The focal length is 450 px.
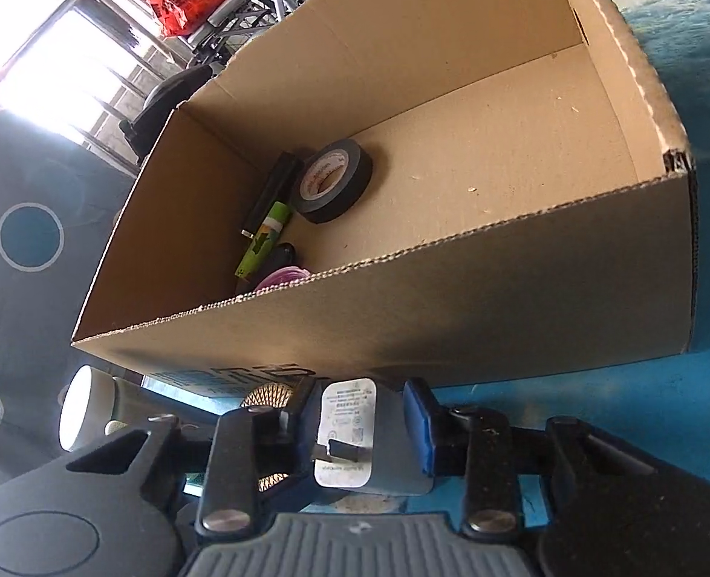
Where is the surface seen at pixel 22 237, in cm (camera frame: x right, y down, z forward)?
(-99.9, -15.1, 108.5)

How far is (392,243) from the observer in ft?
0.893

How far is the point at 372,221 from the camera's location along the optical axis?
0.958 feet

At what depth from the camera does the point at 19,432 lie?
3.156 ft

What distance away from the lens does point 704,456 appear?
0.395ft

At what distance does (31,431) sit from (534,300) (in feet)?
4.474

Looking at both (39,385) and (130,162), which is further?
(130,162)

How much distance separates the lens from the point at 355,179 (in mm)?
303

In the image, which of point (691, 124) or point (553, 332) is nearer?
point (553, 332)

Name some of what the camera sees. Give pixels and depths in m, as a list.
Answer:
- black tape roll (333,179): 0.327 m
- cardboard box (475,337): 0.143 m
- green tube (263,237): 0.345 m
- white charger (354,436): 0.136 m

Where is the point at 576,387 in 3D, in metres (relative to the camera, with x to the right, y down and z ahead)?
(0.091, 0.041, 0.168)

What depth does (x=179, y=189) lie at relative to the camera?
33.4 centimetres

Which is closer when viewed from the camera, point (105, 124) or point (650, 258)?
point (650, 258)

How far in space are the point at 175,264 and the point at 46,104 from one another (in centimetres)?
146.5

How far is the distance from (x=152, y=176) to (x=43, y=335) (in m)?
1.110

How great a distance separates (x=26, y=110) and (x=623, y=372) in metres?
1.675

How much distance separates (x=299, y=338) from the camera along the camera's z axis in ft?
0.535

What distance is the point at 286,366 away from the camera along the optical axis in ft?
0.660
